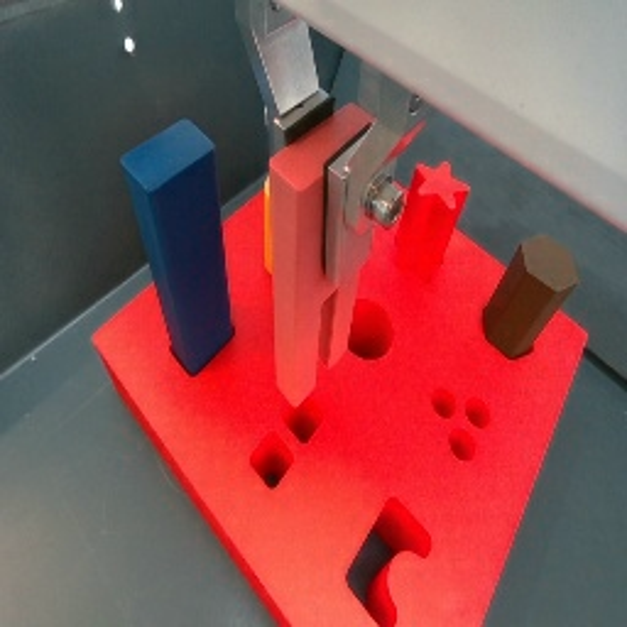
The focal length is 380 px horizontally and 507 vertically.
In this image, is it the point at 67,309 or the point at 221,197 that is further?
the point at 221,197

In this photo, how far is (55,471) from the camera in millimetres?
236

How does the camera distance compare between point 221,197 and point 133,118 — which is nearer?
point 133,118

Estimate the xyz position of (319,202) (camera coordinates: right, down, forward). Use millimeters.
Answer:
(4, -27, 124)

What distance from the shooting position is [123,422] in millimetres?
254

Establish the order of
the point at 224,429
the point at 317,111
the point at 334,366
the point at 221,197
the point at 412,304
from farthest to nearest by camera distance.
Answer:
the point at 221,197 → the point at 412,304 → the point at 334,366 → the point at 224,429 → the point at 317,111

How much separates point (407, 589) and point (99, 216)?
269 mm

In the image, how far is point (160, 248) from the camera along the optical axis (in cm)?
15.9

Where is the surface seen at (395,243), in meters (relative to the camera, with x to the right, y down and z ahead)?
(0.065, -0.038, 0.277)

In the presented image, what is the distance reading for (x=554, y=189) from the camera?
0.314 meters

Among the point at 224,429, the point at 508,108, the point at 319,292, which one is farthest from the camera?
the point at 224,429

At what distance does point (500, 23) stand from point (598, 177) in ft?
0.080

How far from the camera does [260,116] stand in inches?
14.06

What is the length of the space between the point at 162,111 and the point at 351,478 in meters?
0.242

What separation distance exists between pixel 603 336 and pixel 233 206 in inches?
12.70

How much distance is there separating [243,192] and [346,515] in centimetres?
25.6

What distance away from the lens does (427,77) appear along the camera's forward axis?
0.073 m

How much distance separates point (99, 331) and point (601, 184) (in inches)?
9.48

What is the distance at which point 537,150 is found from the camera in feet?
0.213

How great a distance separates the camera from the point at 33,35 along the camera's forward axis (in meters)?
0.221

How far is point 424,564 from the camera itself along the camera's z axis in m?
0.183

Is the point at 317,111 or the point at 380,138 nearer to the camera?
the point at 380,138

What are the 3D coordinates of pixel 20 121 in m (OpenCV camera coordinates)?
(-0.172, -0.087, 0.228)
